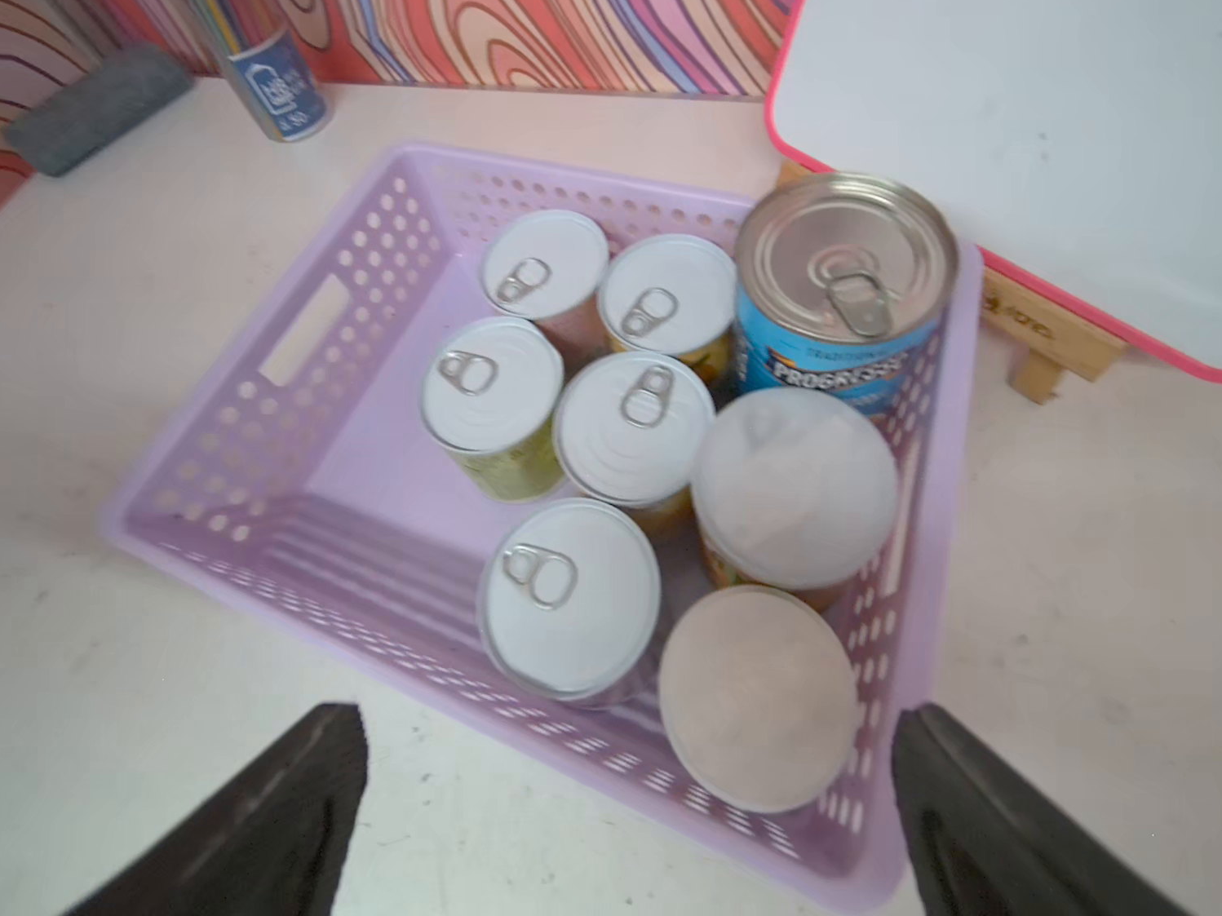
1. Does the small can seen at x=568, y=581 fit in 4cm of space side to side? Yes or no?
No.
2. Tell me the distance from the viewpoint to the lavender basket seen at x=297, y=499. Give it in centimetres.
Its depth is about 32.6cm.
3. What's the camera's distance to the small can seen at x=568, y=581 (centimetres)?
I'd say 23.0cm.
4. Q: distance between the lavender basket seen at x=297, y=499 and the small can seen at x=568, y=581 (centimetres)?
They're about 19.9cm apart.
